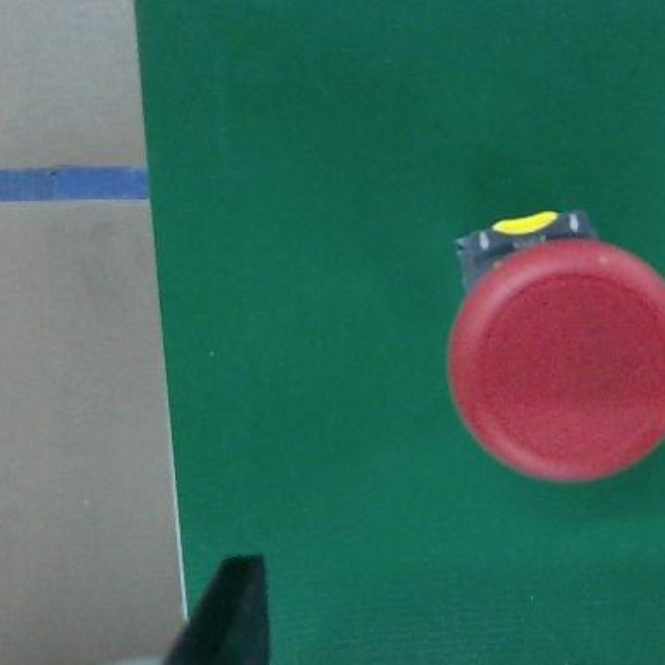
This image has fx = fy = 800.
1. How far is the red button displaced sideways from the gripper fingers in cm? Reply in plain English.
I need to move sideways to line up with the red button, and the move is 1.2 cm right.
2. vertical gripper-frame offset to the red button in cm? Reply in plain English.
To line the gripper up with the red button in its own frame, it must move 4.2 cm up.
